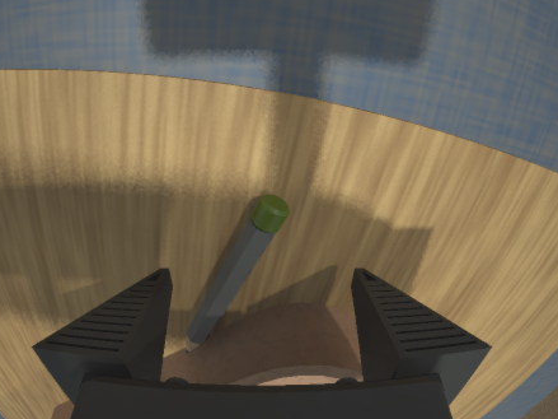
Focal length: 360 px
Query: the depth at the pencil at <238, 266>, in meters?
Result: It's 0.113 m away.
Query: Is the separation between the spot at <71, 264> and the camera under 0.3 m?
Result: Yes.
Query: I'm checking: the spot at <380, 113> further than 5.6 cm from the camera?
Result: Yes.
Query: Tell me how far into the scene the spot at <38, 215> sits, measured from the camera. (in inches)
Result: Estimated at 4.3 in.
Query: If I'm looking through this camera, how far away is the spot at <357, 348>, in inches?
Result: Approximately 5.1 in.
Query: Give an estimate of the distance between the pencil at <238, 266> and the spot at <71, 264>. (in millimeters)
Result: About 67 mm, straight-line.
